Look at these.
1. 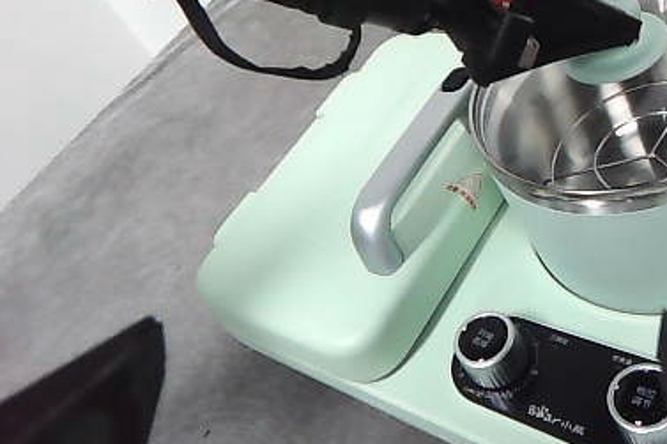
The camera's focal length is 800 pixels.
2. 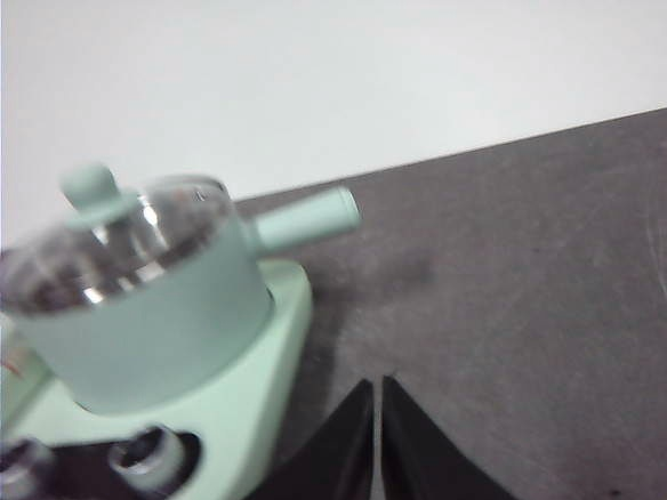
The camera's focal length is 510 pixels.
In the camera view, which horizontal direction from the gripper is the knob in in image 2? left
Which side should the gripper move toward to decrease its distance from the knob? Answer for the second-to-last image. right
